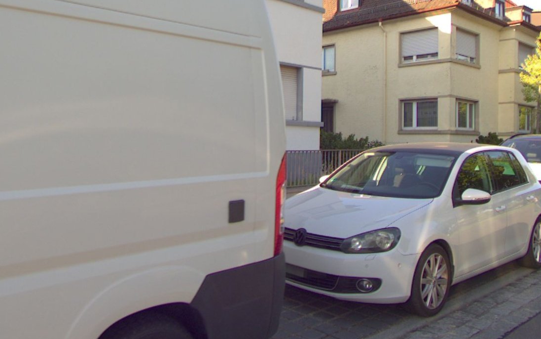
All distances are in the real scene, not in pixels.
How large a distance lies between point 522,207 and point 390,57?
18764mm

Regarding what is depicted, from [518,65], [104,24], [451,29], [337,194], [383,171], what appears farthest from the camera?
[518,65]

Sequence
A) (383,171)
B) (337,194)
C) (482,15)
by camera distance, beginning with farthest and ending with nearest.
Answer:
(482,15), (383,171), (337,194)

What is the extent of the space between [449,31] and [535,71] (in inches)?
206

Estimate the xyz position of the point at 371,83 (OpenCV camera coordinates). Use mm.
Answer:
(4861, -4103, 24307)

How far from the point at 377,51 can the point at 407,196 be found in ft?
66.8

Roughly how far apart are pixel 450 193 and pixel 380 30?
2039 cm

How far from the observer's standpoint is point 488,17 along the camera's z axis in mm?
23328

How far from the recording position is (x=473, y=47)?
23.3m

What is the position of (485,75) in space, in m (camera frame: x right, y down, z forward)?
(10.01, -4.28, 23.86)

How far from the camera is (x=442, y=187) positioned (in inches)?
194

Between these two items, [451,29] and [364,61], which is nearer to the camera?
[451,29]

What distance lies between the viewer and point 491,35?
2422 centimetres

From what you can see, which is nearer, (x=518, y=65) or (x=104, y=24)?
(x=104, y=24)

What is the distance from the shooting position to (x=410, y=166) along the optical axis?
6.16 metres

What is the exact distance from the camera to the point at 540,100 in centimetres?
2712

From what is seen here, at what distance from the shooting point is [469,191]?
16.1ft

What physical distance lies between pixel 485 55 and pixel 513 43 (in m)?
2.31

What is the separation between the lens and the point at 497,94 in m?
25.0

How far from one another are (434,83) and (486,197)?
18.2m

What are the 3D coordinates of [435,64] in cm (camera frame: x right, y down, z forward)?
(718, -445, 2208)

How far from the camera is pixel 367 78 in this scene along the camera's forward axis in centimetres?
2441

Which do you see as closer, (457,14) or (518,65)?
(457,14)
